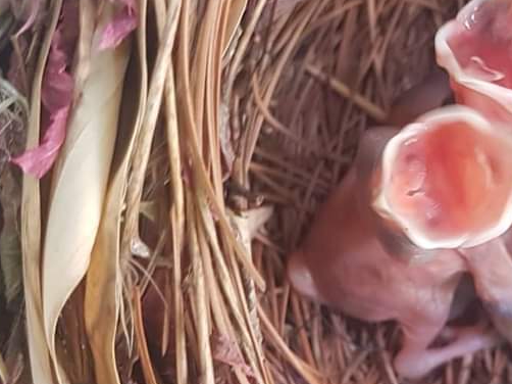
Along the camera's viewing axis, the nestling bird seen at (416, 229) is 14 centimeters out.
